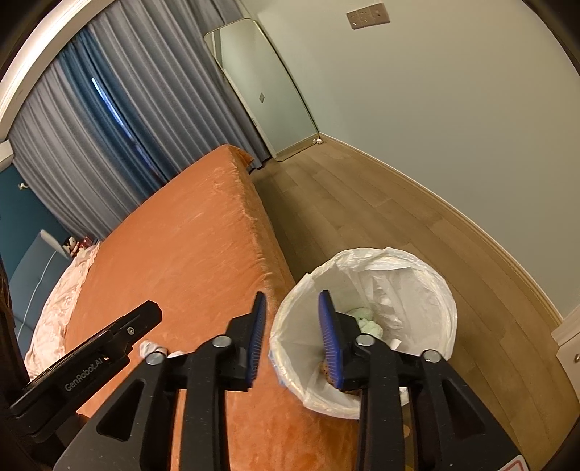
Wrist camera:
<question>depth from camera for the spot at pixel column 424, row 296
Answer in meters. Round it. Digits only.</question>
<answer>0.29</answer>
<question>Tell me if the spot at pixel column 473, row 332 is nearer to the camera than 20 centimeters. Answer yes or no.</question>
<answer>no</answer>
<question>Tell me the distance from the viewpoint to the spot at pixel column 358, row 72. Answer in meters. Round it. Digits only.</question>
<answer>0.87</answer>
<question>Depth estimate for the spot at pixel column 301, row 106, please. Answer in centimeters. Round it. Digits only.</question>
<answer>180</answer>
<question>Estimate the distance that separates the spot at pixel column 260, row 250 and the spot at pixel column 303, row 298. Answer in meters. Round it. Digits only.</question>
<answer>0.23</answer>
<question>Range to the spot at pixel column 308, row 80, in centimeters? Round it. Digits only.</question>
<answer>139</answer>
